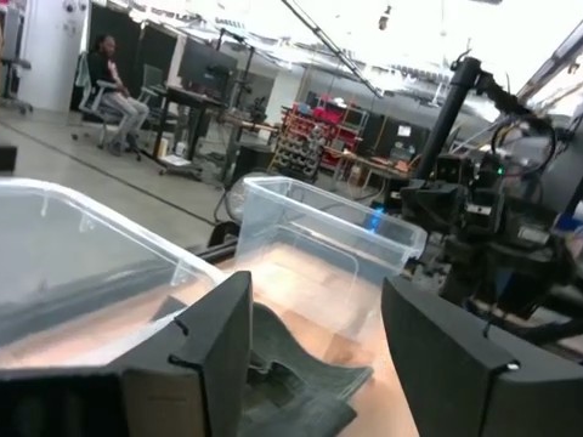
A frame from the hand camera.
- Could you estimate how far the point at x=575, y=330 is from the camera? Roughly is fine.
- About 0.69m.
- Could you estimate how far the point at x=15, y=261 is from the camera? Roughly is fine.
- About 0.27m.
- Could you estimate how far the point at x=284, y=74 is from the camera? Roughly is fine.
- About 5.03m.
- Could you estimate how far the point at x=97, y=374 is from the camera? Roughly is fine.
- About 0.04m.
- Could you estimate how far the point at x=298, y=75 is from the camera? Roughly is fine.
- About 5.04m.
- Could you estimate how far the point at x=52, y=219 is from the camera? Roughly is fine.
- About 0.28m.
